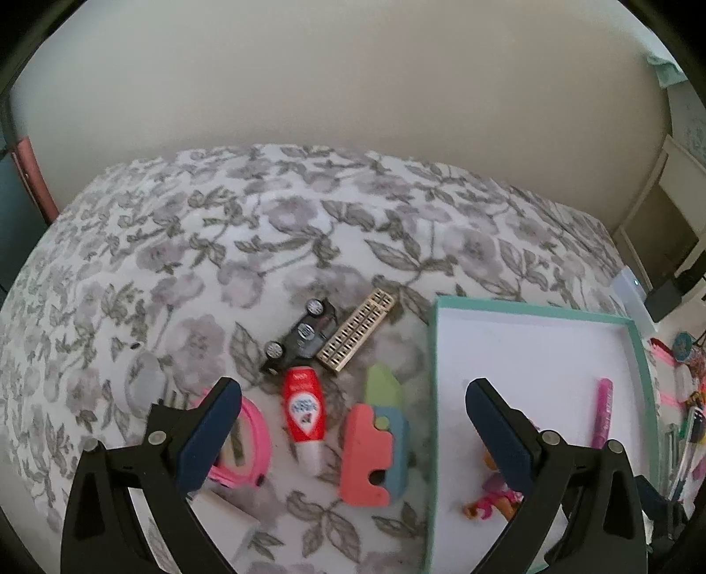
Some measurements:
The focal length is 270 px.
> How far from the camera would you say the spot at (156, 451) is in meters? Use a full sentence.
Measured from the camera, the spot at (156, 451) is 0.054 m away.
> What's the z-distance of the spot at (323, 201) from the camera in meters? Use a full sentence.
The depth of the spot at (323, 201) is 0.291 m.
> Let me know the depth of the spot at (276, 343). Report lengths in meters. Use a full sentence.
The distance from the camera to the spot at (276, 343) is 0.178 m.
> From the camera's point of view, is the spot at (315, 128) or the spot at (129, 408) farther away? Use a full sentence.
Looking at the spot at (129, 408) and the spot at (315, 128), the one further back is the spot at (315, 128).
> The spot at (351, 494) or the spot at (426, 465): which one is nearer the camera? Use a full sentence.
Comparing how far the spot at (351, 494) and the spot at (426, 465) are from the camera, the nearer is the spot at (351, 494).
